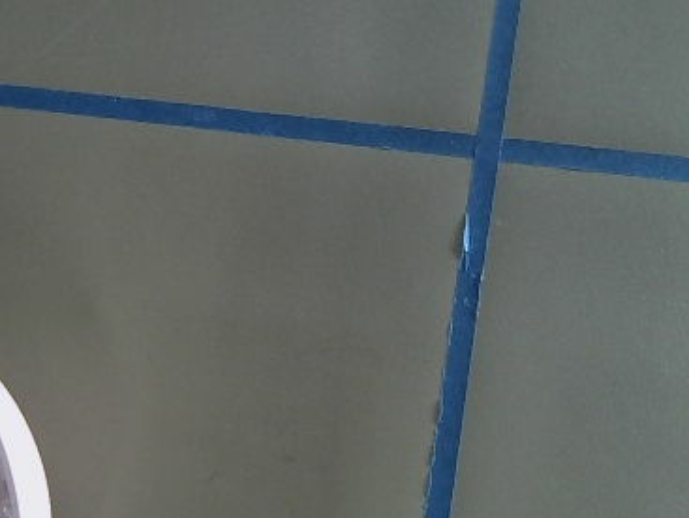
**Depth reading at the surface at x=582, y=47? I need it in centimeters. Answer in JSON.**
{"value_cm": 37.4}

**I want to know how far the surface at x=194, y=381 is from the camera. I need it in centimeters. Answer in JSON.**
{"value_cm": 36.3}

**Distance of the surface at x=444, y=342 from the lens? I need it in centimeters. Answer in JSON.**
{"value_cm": 36.0}

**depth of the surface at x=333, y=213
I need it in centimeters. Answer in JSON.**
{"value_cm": 37.0}

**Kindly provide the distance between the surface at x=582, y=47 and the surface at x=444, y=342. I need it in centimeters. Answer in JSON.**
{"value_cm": 13.6}

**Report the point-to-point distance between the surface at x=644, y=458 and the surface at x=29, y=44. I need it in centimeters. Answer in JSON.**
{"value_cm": 31.7}

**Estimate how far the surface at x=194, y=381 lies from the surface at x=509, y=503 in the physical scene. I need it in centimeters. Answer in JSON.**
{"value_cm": 13.9}

